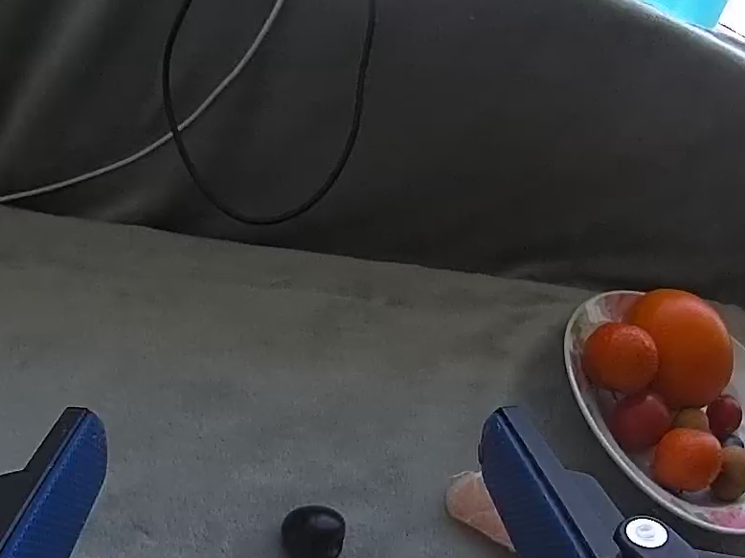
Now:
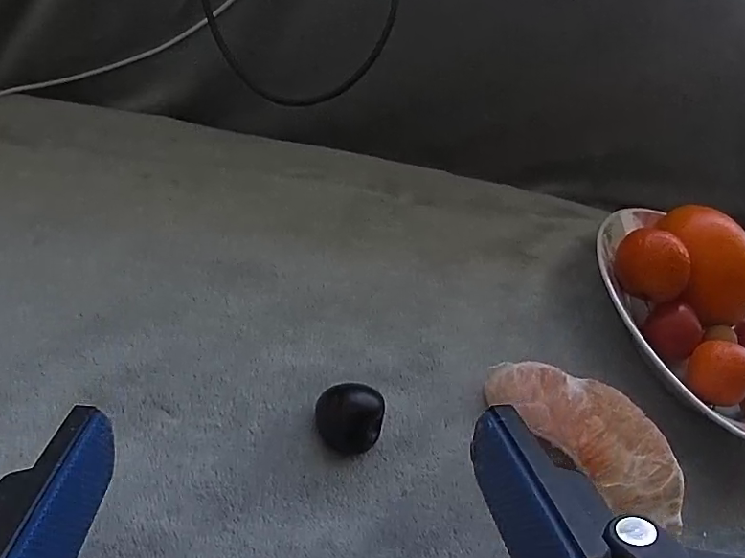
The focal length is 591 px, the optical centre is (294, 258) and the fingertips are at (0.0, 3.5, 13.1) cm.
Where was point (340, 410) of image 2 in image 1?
[303, 531]
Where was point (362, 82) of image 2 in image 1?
[329, 195]
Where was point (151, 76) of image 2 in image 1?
[127, 182]
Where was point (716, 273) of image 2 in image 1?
[686, 359]
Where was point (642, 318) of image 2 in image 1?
[609, 410]
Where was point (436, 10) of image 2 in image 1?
[402, 109]
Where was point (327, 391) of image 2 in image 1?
[292, 513]
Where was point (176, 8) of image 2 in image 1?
[144, 120]
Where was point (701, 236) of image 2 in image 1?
[670, 324]
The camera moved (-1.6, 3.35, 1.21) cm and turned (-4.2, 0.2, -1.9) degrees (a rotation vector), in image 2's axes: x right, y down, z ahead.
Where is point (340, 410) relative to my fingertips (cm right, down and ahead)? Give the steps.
Match in image 1: (303, 531)
Lens distortion: too large to triangulate
Depth ≈ 19.0 cm
Right of the camera = (x - centre x) · depth / focal length = (340 - 294) · 19.0 / 591 = 1.5 cm
Down from the camera = (y - centre y) · depth / focal length = (410 - 258) · 19.0 / 591 = 4.9 cm
From the fingertips = (right, down, depth) - fingertips = (1.5, 4.9, 19.0) - (0.0, 3.5, 13.1) = (1.5, 1.4, 5.9) cm
Between the fingers? no
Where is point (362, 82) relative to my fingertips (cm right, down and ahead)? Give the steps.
Match in image 1: (329, 195)
Lens distortion: too large to triangulate
Depth ≈ 33.5 cm
Right of the camera ≈ 4.0 cm
Down from the camera ≈ -10.3 cm
From the fingertips = (right, down, depth) - fingertips = (4.0, -10.3, 33.5) - (0.0, 3.5, 13.1) = (4.0, -13.8, 20.4) cm
Between the fingers? no
